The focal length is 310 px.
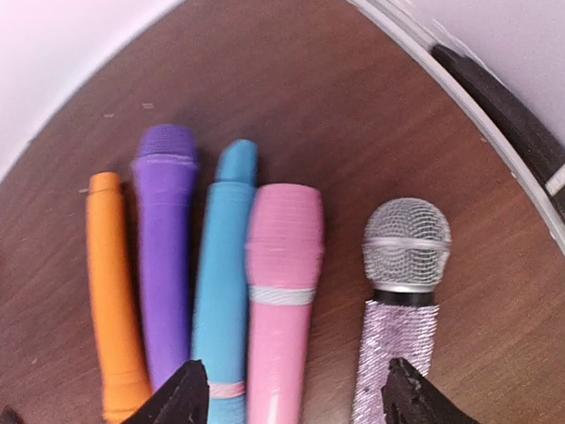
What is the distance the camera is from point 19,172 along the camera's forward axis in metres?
0.346

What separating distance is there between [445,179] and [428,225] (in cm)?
6.3

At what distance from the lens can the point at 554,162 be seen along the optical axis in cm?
17.7

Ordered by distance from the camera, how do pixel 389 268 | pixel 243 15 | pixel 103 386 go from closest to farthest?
1. pixel 389 268
2. pixel 103 386
3. pixel 243 15

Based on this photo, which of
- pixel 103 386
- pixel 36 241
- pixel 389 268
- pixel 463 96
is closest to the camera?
pixel 389 268

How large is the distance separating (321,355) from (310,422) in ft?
0.172

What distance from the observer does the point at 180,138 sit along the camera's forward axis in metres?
0.219

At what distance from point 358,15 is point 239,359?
0.296 m

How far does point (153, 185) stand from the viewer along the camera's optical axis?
20.9cm

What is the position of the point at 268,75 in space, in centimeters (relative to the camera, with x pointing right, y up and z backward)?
(-1.2, 11.7, -25.2)

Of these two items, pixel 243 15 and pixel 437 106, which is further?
pixel 243 15

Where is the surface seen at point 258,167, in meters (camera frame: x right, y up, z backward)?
(-0.018, 0.034, -0.235)

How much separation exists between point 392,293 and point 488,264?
0.274ft

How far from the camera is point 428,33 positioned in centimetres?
24.7

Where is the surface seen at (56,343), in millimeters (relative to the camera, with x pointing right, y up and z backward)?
(-249, -145, -262)

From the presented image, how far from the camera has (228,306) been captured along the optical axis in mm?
188

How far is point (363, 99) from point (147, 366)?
266mm

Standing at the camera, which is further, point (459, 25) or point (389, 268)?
point (459, 25)

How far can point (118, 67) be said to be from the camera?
319 mm

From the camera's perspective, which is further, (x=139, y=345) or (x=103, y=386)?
(x=103, y=386)

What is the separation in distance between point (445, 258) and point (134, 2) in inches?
17.10

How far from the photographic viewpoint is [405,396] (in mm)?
72

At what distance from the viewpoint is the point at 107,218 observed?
237mm
